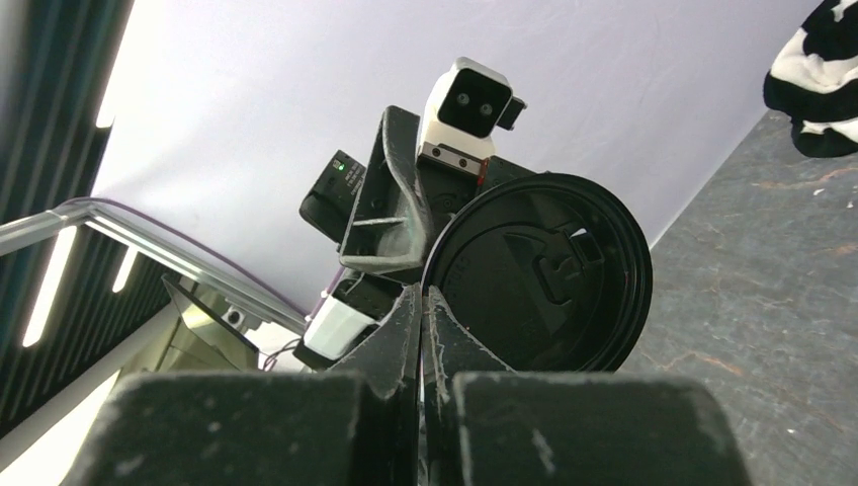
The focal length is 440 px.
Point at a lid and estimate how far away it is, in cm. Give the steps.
Pixel: (540, 265)
Endpoints: (469, 203), (634, 341)
Span in the image = √((634 - 469)² + (341 - 203)²) = 215 px
True span ≈ 8.6 cm
Depth = focal length × true span / span in the image = 440 × 8.6 / 215 = 17.6 cm
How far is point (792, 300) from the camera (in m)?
0.48
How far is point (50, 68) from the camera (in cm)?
220.3
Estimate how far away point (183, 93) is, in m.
0.76
